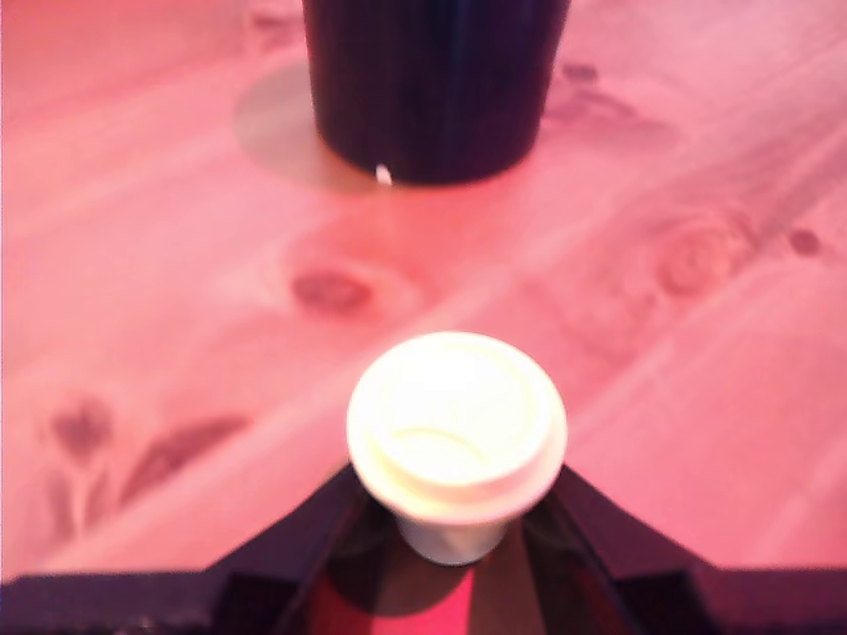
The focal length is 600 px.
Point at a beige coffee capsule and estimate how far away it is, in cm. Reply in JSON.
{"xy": [457, 429], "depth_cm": 9.6}
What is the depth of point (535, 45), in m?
0.17
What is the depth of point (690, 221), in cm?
19.5
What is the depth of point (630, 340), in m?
0.16
